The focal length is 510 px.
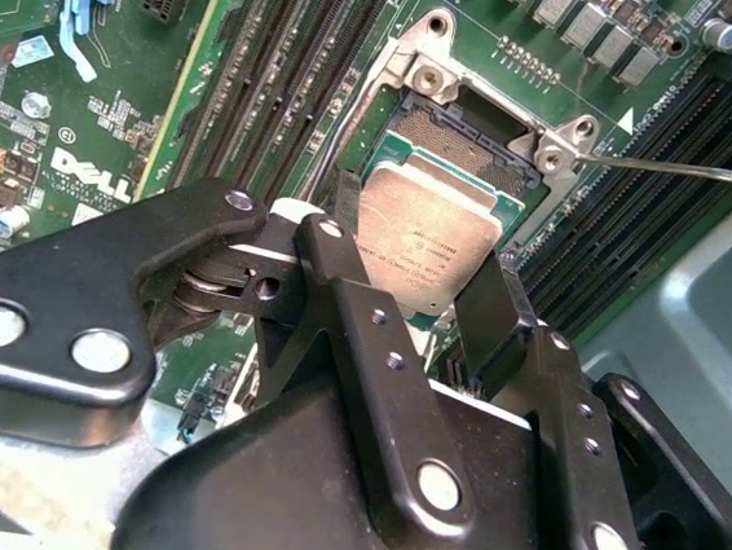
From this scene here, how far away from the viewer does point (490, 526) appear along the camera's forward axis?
0.222 feet

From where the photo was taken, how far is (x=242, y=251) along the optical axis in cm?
10.0

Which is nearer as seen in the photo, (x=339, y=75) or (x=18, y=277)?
(x=18, y=277)

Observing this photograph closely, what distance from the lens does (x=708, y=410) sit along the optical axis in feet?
0.494

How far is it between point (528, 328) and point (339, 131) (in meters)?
0.083

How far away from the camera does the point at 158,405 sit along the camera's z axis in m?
0.247

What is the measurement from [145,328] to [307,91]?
0.105 m

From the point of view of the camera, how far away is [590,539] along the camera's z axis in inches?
2.57

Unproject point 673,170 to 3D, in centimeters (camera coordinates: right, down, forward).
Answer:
(7.7, -2.6, 12.4)

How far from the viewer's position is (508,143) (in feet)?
0.518

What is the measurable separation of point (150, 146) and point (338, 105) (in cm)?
6.2

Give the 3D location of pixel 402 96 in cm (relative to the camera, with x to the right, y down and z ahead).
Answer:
(1.1, -5.3, 15.2)

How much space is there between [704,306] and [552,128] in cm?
8.2

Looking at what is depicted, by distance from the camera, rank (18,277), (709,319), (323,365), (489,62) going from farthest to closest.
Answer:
1. (709,319)
2. (489,62)
3. (323,365)
4. (18,277)

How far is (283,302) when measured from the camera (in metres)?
0.108

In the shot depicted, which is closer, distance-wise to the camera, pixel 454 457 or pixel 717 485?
pixel 454 457

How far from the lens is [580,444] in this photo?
8.3cm

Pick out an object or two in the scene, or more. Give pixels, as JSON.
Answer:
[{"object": "thin wire lever", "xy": [689, 170]}]
